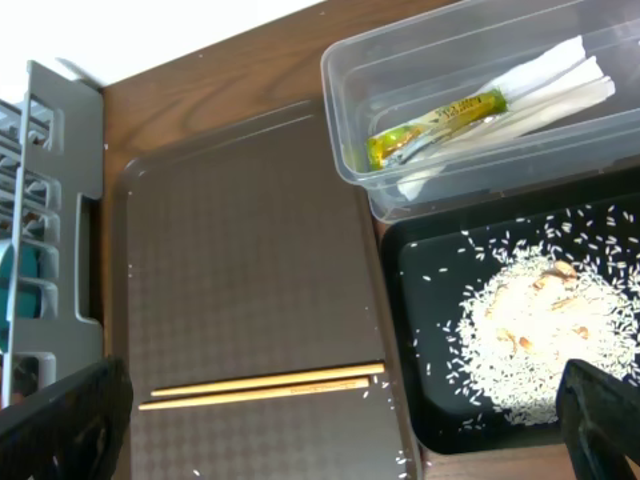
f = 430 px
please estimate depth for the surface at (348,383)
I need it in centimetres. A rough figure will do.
About 39 centimetres from the camera.

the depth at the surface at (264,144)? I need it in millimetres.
Close to 482 millimetres.

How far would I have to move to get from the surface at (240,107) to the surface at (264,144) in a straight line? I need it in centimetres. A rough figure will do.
Around 7 centimetres, point to point.

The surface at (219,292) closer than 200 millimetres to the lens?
No.

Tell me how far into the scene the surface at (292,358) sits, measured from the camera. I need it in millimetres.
409 millimetres or so.

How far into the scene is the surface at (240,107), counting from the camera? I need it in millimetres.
Roughly 511 millimetres.

